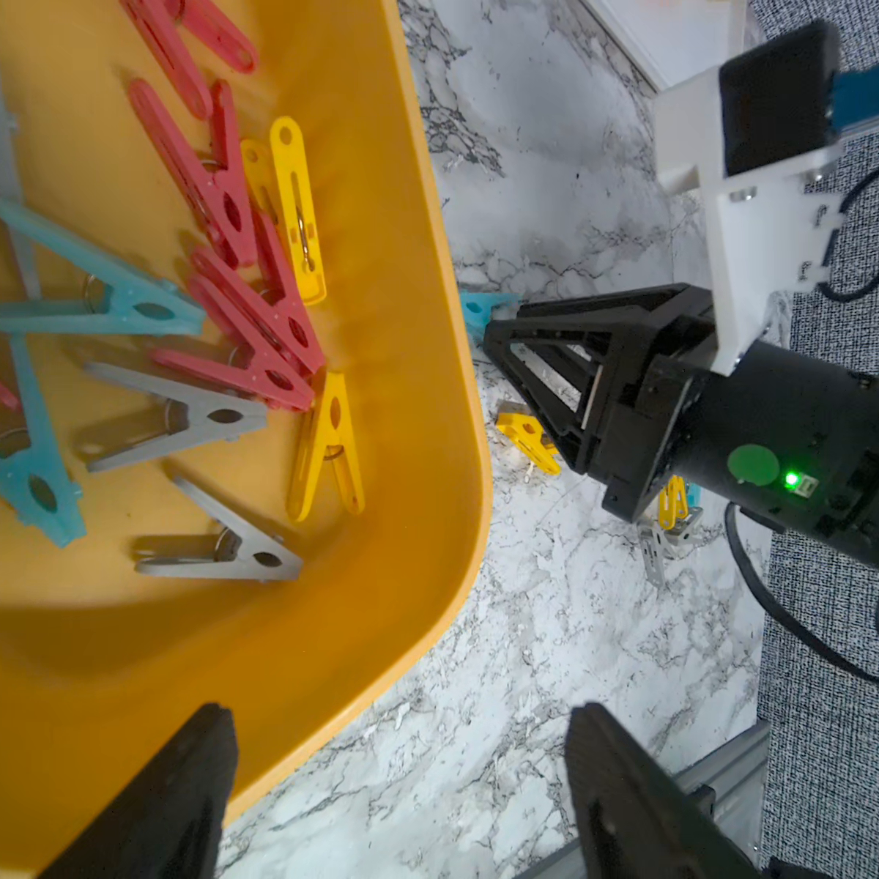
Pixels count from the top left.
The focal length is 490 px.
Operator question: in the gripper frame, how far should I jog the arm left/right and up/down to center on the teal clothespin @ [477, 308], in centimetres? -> To center the teal clothespin @ [477, 308] on the tool axis, the gripper moves 4.5 cm to the right and 3.4 cm up.
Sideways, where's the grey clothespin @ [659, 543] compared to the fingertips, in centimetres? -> For the grey clothespin @ [659, 543]: 21.1 cm to the right.
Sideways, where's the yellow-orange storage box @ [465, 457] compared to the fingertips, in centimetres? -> For the yellow-orange storage box @ [465, 457]: 2.6 cm to the right.
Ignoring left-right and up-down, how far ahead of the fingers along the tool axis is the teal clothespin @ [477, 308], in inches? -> 7.6 in more.
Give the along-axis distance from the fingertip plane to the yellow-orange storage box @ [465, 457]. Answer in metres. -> 0.088 m ahead.
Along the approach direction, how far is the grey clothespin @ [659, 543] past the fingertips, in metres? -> Around 0.247 m forward.
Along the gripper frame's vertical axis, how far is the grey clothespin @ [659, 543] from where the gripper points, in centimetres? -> For the arm to point straight at the grey clothespin @ [659, 543], its up/down shift in the gripper's own frame is 14.8 cm down.
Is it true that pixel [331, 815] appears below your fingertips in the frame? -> Yes.
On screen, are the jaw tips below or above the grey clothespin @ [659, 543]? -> The jaw tips appear below the grey clothespin @ [659, 543] in the image.
